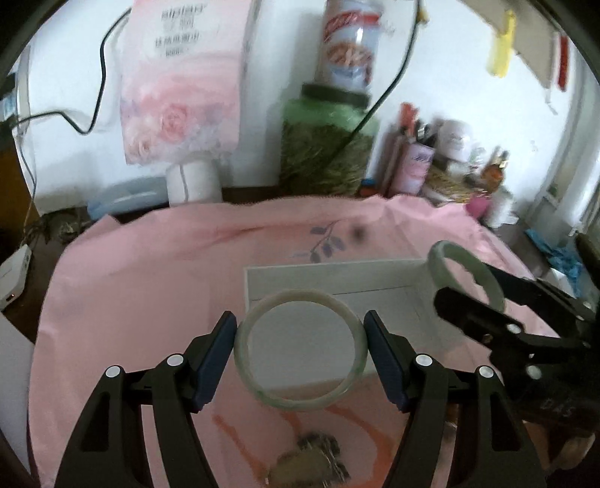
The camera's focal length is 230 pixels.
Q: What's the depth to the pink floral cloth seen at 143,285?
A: Approximately 19.2 centimeters.
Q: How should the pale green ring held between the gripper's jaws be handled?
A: Grip gently and avoid dropping it.
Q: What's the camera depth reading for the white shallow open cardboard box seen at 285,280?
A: Approximately 19.1 centimeters.
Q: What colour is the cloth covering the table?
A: The cloth is pink.
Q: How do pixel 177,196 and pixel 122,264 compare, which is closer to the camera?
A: Pixel 122,264.
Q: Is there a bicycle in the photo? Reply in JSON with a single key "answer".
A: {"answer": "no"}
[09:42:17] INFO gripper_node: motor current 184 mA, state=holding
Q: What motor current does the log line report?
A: 184 mA
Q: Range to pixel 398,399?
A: Approximately 6.4 centimeters.
